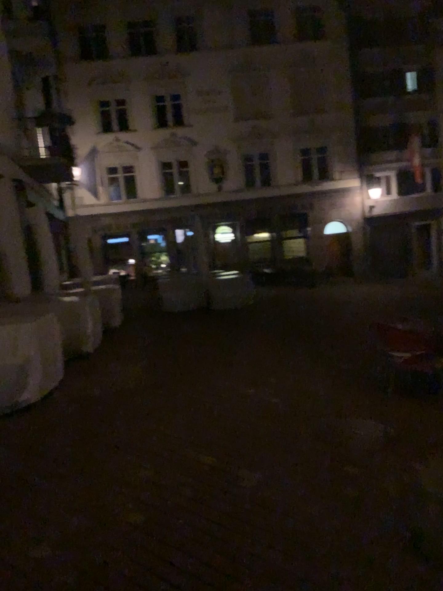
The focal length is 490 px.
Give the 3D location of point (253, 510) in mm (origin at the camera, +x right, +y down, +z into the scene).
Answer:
(206, 1365, 3057)

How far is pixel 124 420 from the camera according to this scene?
15.4 feet

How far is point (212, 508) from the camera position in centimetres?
310

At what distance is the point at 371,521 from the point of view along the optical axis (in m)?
2.88

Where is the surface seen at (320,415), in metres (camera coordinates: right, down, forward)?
(0.95, 1.20, 4.69)

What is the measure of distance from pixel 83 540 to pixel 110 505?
15.2 inches

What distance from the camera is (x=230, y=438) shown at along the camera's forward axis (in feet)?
13.8

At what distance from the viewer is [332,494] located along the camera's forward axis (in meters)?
3.22

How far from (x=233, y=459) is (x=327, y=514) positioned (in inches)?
39.1

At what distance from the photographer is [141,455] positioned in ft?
12.9

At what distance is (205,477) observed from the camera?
3.51 metres

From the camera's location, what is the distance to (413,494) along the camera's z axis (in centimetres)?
306

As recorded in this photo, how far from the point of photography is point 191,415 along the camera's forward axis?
4.79 metres

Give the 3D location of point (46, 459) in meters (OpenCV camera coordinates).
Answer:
(-1.37, 1.34, 3.89)
